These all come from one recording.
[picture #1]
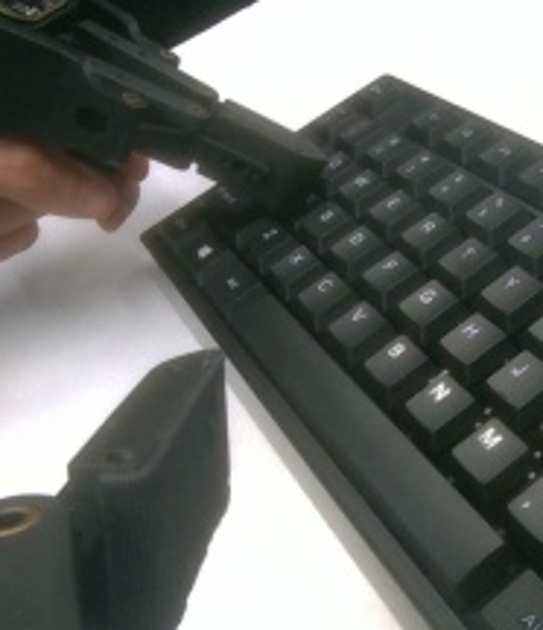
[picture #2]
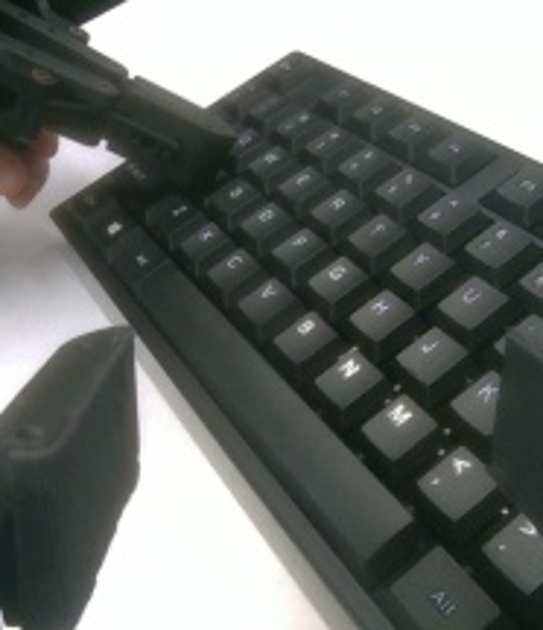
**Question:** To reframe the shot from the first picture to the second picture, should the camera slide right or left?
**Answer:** right

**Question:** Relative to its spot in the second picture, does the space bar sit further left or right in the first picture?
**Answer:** right

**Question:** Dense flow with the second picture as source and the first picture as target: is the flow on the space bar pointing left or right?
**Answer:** right

